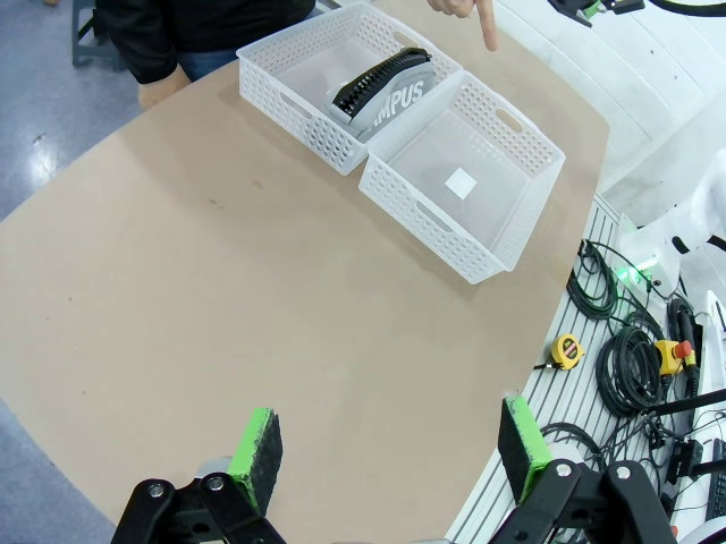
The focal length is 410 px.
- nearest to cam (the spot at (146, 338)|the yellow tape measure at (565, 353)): spot at (146, 338)
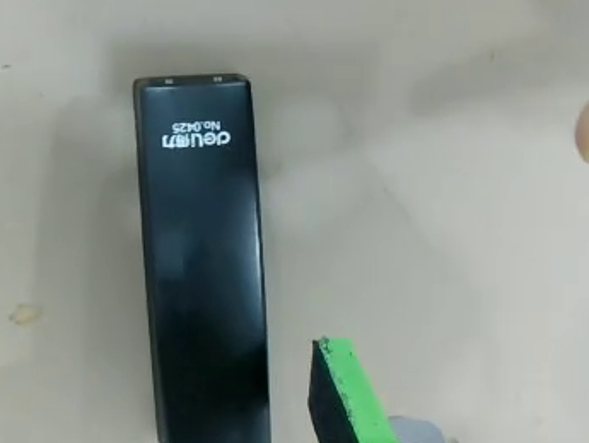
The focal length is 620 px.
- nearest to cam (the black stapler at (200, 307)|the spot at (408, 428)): spot at (408, 428)
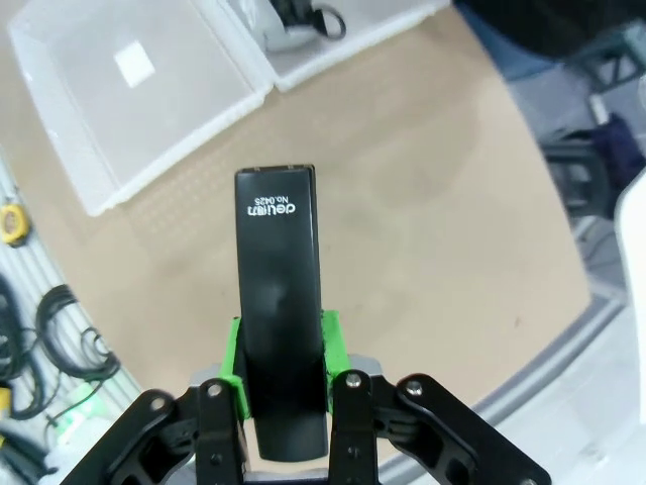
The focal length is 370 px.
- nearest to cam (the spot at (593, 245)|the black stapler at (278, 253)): black stapler at (278, 253)
